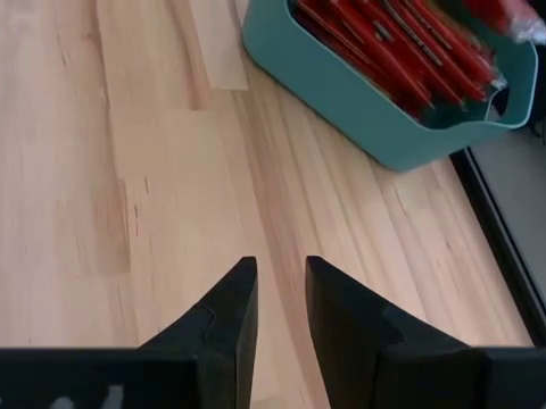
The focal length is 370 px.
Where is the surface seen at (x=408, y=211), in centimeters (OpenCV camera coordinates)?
(14.1, 0.8, 39.4)

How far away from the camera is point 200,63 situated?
1.161ft

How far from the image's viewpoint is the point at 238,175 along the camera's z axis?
0.321 metres

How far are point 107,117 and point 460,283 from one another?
0.370 meters

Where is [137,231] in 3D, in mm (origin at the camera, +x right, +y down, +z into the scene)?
(-100, 20, 264)

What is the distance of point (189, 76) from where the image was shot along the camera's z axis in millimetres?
342

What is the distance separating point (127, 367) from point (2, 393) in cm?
1.3

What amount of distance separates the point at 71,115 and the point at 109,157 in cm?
4.6

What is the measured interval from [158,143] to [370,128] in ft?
0.656

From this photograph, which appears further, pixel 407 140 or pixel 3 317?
pixel 407 140

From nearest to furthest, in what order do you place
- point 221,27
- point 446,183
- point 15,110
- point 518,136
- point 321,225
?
point 15,110
point 321,225
point 221,27
point 446,183
point 518,136

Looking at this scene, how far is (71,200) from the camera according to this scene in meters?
0.252

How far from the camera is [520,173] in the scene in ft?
6.681

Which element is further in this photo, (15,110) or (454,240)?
(454,240)

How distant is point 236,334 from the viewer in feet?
0.206

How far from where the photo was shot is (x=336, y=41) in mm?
376

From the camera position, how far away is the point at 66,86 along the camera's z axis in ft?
0.935

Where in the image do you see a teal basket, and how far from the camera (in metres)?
(378, 128), 0.358 metres
